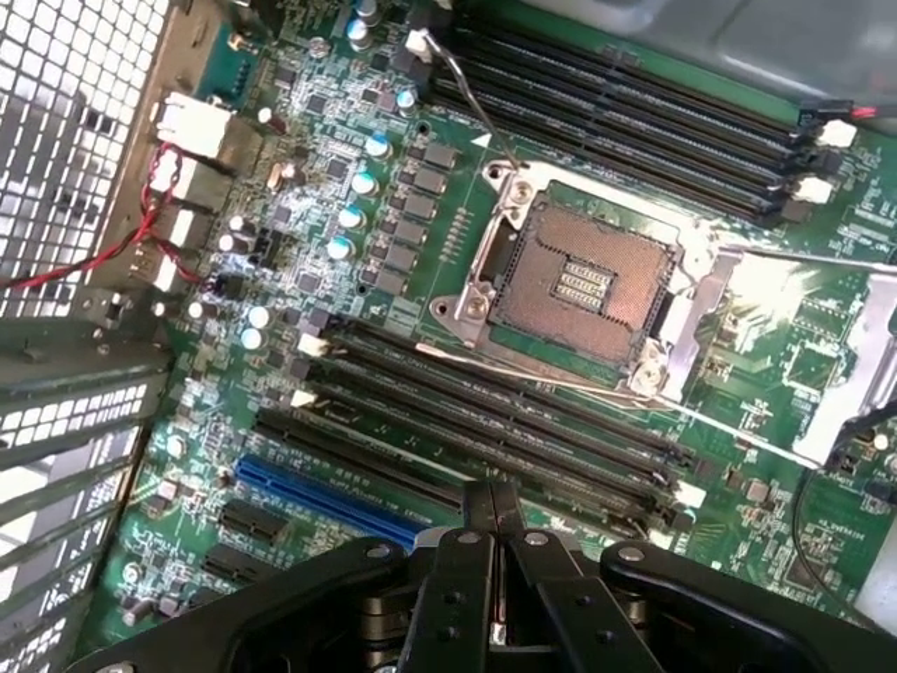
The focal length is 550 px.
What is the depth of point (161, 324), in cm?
22.6
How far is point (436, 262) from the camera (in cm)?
21.5
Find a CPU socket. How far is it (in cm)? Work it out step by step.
Pixel: (575, 274)
Edge pixels: (513, 256), (657, 311)
Size in pixels = √((657 - 513)² + (311 - 256)²) = 154 px
Actual size ≈ 5.8 cm
Depth = focal length × actual size / size in pixels = 550 × 5.8 / 154 = 20.7 cm
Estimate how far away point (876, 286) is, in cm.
15.4
